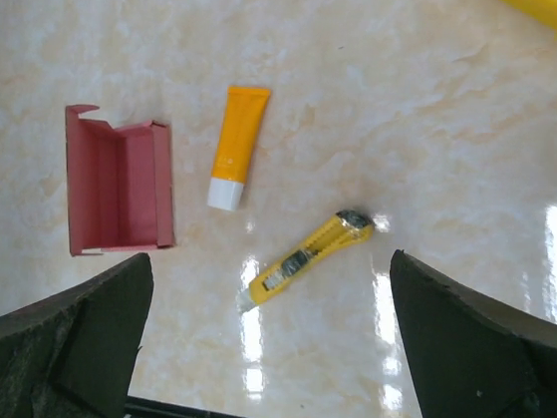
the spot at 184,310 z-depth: 16 in
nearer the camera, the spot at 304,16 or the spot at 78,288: The spot at 78,288
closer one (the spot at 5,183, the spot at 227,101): The spot at 227,101
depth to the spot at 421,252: 12 in
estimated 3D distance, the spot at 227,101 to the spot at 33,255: 13 in
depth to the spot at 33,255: 20 in
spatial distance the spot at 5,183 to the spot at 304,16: 18 in
